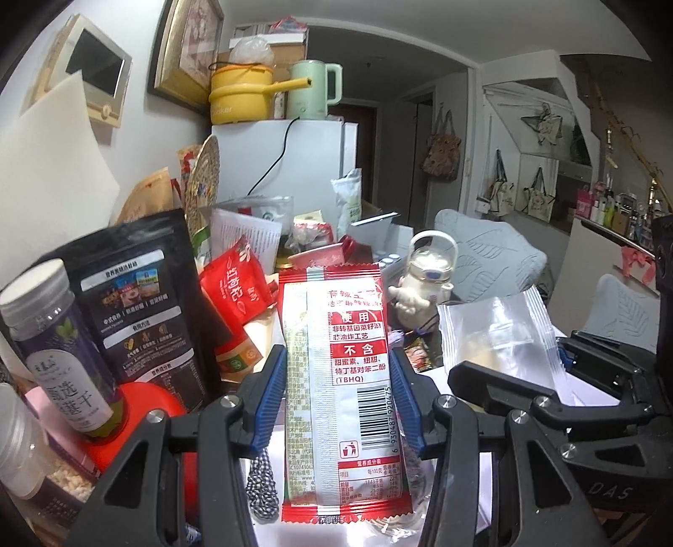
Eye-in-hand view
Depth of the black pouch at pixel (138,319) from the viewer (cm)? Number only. 18.1
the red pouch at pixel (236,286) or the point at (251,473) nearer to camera point at (251,473)
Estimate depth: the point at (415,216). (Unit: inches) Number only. 114.8
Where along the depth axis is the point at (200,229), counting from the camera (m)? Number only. 0.459
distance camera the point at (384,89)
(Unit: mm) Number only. 2448
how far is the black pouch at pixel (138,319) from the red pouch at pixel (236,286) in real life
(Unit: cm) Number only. 19.7
